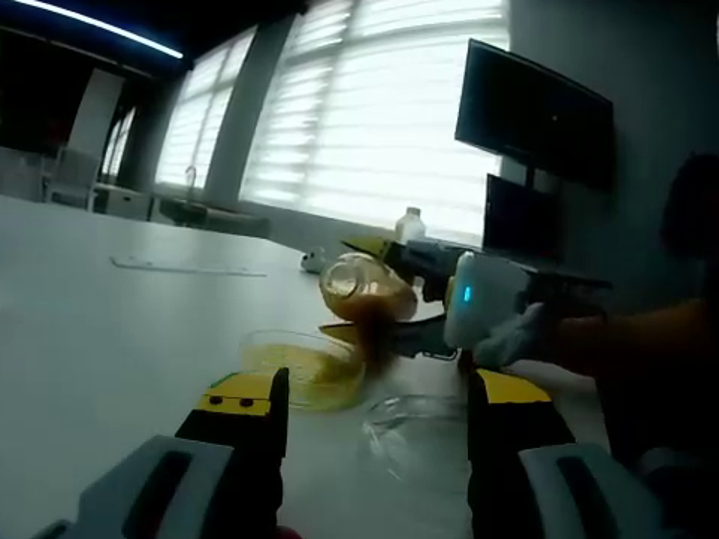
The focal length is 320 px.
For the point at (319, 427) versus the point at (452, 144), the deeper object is the point at (452, 144).
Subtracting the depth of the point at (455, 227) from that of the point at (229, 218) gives fifty-one centimetres.
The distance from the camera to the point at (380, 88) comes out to one hundred sixty-four centimetres.
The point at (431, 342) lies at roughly twenty-seven centimetres from the camera.
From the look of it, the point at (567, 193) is ninety-eight centimetres from the camera.
